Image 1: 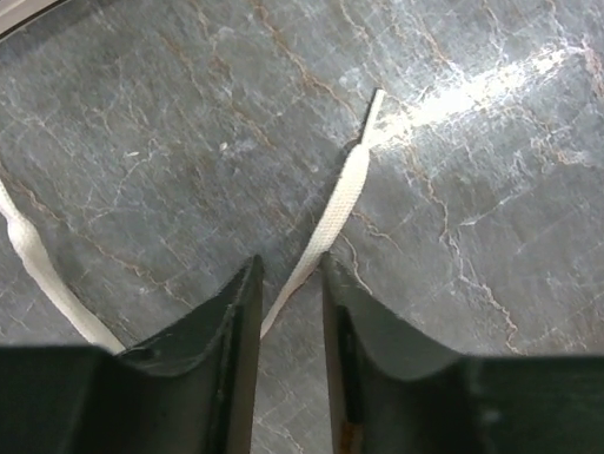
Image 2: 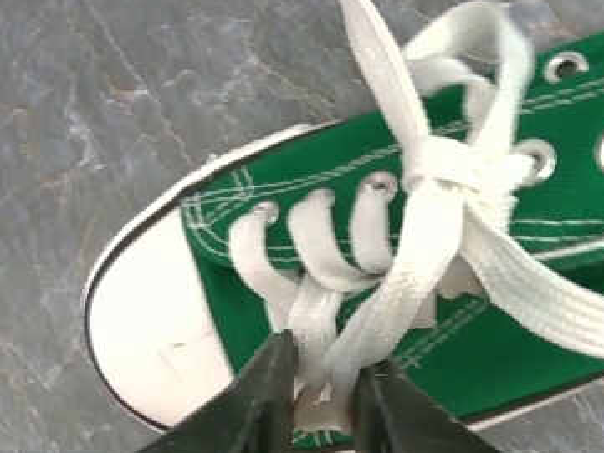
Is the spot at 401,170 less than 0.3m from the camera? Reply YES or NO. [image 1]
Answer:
YES.
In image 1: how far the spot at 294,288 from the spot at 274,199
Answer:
0.032m.
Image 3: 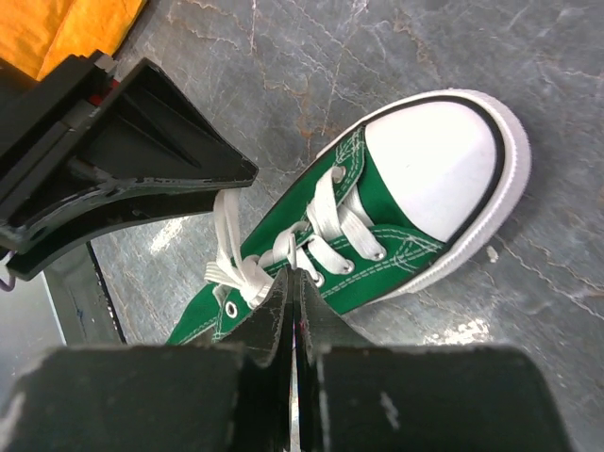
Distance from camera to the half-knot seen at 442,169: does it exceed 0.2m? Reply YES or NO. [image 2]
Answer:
NO.
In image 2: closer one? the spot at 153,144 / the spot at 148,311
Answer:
The spot at 148,311.
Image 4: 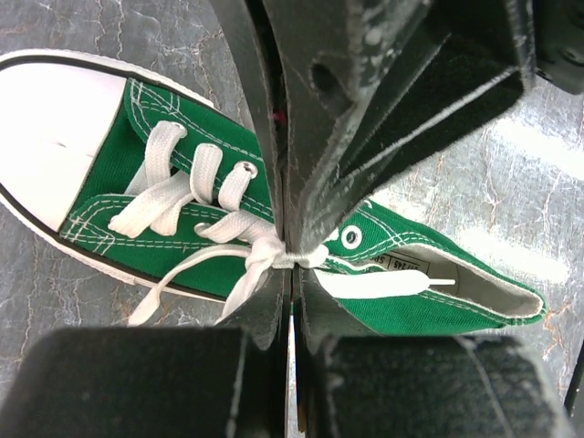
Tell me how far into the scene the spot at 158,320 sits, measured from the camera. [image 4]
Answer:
0.189m.
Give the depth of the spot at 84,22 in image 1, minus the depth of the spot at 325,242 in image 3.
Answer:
-0.053m.
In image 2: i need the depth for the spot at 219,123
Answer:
0.218m.
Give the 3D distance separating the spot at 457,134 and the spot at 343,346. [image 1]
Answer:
0.081m.
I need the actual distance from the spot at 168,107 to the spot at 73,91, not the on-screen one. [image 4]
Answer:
0.036m.
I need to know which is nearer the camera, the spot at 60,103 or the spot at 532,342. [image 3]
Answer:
The spot at 60,103.
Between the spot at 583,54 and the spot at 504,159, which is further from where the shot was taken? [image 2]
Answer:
The spot at 583,54.
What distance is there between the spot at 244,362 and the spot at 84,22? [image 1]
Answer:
0.102m.
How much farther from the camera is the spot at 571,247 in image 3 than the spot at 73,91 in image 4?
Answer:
0.028m.
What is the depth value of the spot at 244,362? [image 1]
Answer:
0.094m.
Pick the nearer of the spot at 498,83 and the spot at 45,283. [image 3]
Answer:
The spot at 498,83.
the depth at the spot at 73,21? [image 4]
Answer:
0.175m.
